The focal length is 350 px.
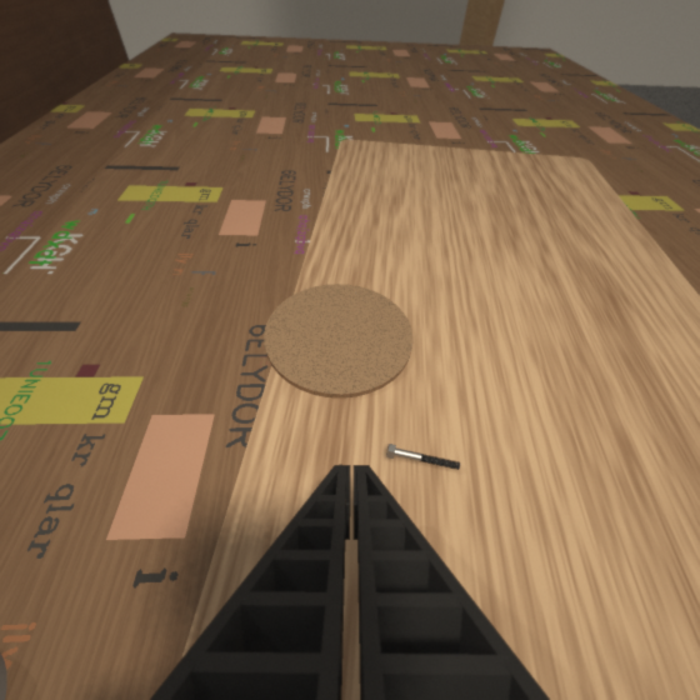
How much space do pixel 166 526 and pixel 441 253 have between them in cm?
24.5

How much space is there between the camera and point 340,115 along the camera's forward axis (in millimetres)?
470

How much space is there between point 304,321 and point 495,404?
0.388ft

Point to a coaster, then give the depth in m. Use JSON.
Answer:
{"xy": [338, 340], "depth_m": 0.207}

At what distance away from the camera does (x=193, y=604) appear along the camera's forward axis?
0.420 feet

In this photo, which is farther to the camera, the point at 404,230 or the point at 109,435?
the point at 404,230

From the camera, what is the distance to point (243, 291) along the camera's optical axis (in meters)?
0.238

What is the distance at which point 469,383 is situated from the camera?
7.70 inches

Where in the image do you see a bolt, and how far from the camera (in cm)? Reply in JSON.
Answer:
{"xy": [420, 458], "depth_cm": 16.2}

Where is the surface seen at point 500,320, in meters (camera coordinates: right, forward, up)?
(0.097, 0.229, 0.019)

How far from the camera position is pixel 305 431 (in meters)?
0.173

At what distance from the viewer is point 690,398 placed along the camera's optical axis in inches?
7.66

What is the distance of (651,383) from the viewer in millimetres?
200

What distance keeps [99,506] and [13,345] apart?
0.402ft

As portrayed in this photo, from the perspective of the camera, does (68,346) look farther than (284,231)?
No

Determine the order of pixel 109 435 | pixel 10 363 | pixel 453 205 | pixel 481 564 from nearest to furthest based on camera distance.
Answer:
pixel 481 564
pixel 109 435
pixel 10 363
pixel 453 205

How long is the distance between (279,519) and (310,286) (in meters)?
0.149

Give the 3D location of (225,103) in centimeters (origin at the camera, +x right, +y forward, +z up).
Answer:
(-17.1, 48.6, 33.9)

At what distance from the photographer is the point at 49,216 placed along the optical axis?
28.8cm
